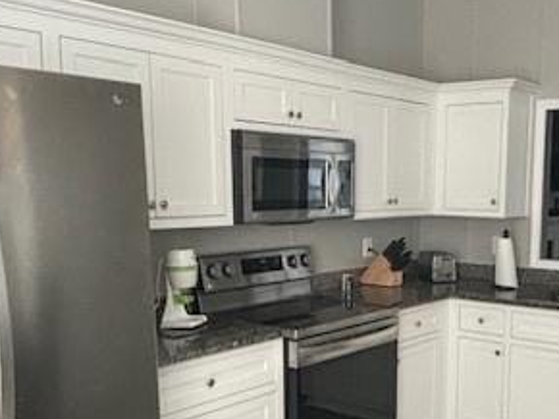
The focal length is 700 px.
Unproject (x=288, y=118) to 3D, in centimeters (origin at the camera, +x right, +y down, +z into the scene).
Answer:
(6, -42, 346)

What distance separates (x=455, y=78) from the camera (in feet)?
15.5

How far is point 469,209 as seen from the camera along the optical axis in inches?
169

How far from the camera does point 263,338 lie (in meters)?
2.94

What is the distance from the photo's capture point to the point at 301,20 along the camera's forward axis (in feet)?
12.2

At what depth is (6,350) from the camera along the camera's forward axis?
188cm

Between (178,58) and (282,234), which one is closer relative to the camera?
(178,58)

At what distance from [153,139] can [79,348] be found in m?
1.05

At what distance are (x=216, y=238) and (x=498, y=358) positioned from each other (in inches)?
67.4

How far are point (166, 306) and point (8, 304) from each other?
1206 mm

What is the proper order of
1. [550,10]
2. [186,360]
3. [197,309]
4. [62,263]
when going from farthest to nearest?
[550,10] > [197,309] > [186,360] > [62,263]

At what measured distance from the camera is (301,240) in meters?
3.98

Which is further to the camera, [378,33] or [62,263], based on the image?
[378,33]

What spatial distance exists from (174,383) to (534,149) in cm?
281

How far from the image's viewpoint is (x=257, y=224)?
3486 mm

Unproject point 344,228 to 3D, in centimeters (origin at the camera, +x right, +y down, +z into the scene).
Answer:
(40, 12, 425)

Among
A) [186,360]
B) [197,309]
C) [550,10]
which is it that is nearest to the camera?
[186,360]

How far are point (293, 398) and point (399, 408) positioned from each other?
0.96m

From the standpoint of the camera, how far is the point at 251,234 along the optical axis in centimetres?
371

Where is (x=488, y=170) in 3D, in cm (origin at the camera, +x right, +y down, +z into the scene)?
(128, -24, 420)

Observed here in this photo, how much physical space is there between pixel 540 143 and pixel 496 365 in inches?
57.4

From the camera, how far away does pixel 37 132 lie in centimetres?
205

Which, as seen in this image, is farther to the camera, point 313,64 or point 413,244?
point 413,244
